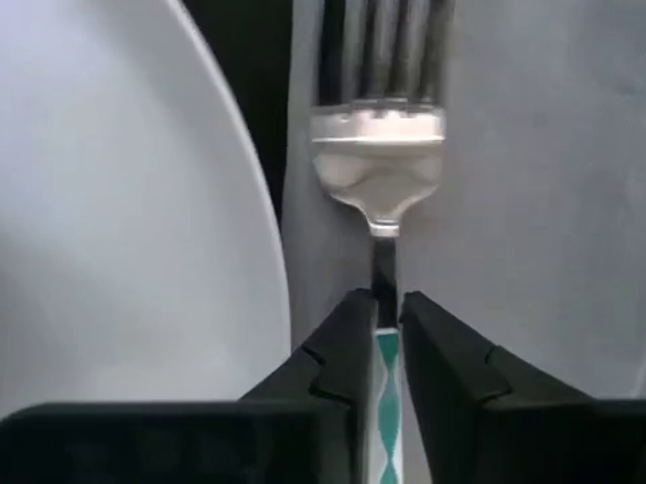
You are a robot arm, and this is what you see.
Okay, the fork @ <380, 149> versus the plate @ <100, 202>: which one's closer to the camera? the fork
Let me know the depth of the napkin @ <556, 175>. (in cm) 11.8 cm
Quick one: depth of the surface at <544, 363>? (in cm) 13.1 cm
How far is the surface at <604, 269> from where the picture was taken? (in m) 0.123 m
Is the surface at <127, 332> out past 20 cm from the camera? nope
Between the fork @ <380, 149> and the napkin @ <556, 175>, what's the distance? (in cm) 5.5 cm
